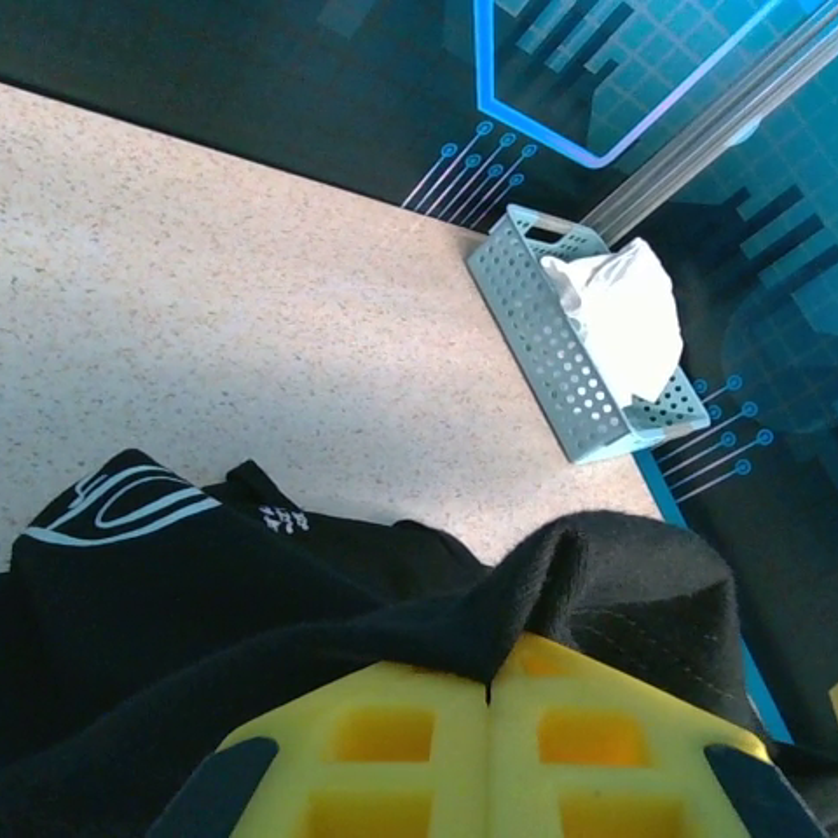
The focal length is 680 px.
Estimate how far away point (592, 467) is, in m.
0.739
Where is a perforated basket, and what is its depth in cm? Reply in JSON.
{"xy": [590, 426], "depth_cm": 69.0}
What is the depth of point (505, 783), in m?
0.057
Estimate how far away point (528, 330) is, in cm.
72.9
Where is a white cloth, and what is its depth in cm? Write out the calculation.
Location: (617, 295)
Endpoints: (598, 256), (663, 388)
Span in pixels = √((663 - 598)² + (388 - 256)²) = 147 px
Actual span ≈ 17.7 cm
Depth = focal length · actual span / span in pixels = 680 · 17.7 / 147 = 81.9 cm
